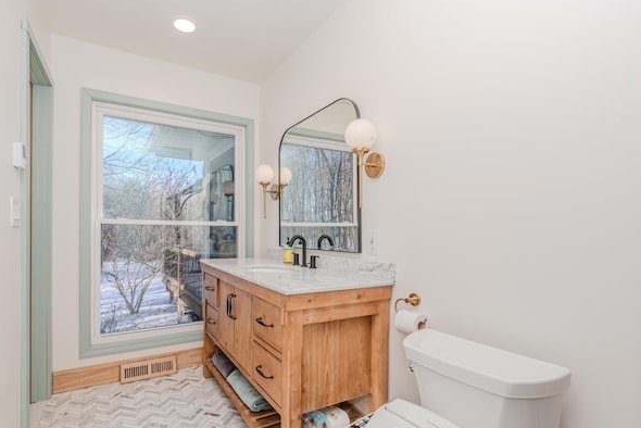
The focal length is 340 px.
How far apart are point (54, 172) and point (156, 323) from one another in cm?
134

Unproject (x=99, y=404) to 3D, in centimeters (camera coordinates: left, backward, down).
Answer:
(142, -212, 122)

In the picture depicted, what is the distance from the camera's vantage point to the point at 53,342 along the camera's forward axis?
7.49 feet

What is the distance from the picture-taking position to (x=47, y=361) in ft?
7.20

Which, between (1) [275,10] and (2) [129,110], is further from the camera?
(2) [129,110]

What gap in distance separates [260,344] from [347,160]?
1.10m

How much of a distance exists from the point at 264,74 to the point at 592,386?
9.51 feet

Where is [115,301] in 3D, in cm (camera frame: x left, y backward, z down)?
(158, -256, 68)

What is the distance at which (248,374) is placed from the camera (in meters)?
1.75

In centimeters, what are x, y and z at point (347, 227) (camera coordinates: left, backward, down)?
(-15, -196, 8)

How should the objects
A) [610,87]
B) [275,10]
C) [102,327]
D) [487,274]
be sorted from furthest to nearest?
[102,327]
[275,10]
[487,274]
[610,87]

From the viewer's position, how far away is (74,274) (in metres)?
2.37

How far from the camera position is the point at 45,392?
85.2 inches

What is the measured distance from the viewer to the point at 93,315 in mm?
2453

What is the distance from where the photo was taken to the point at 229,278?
1.99m

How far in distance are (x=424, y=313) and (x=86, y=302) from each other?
233cm

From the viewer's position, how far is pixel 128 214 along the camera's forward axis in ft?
8.53

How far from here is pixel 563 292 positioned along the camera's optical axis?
41.5 inches

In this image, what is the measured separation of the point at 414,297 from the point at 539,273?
54 centimetres

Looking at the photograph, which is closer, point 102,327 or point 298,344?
point 298,344

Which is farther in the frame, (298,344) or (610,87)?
(298,344)

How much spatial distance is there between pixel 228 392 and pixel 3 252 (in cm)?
140

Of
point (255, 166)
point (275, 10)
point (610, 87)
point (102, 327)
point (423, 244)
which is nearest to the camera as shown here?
point (610, 87)
